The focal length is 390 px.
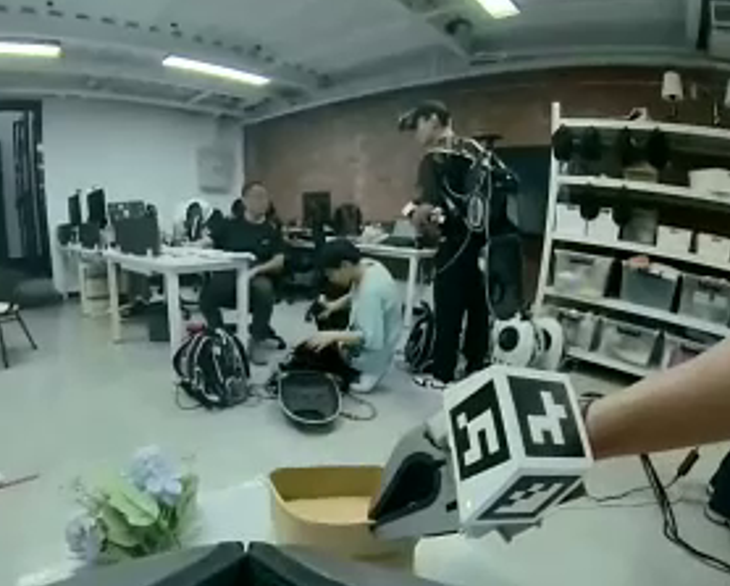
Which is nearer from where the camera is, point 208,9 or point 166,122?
point 208,9

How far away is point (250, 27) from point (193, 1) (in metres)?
0.754

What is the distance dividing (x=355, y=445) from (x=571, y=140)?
288.2cm

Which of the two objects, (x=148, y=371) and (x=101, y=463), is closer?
(x=101, y=463)

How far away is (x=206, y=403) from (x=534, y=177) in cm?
346.9

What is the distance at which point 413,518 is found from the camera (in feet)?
1.106

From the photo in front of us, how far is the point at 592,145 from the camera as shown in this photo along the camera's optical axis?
10.160 feet

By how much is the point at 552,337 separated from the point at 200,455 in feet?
8.728

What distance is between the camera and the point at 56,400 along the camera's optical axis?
1.835 m

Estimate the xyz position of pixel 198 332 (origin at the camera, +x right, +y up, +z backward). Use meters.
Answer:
(-0.897, -0.207, -2.019)

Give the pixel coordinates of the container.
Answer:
(326,505)

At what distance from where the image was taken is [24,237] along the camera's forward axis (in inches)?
164.20

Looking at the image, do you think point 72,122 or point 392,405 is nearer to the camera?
point 392,405

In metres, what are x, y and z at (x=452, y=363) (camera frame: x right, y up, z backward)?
(0.632, -0.491, -2.876)

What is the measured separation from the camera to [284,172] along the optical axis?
5588 mm

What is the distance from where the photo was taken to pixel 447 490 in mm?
330

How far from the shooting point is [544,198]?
3.732 m

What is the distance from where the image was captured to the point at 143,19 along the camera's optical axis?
118.32 inches
